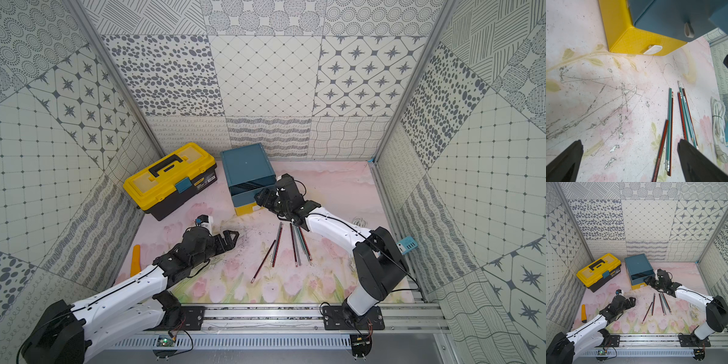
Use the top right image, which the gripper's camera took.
Starting from the current fingertip position, how should the arm move in the gripper frame to reach the lowest drawer at (628, 39)? Reply in plain English.
3 mm left, 79 mm up and 125 mm forward in the hand's frame.
